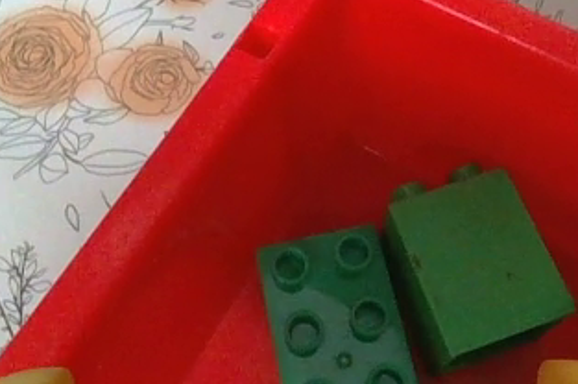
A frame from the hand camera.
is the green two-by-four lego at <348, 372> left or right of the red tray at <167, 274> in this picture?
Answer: Right.
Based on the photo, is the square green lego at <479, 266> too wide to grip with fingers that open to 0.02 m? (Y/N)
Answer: Y.
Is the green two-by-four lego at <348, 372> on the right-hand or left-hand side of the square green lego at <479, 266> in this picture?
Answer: Left.
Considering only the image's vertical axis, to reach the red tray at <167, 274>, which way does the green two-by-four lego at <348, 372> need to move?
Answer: Up.
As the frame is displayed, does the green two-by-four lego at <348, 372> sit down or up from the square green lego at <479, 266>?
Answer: Down.
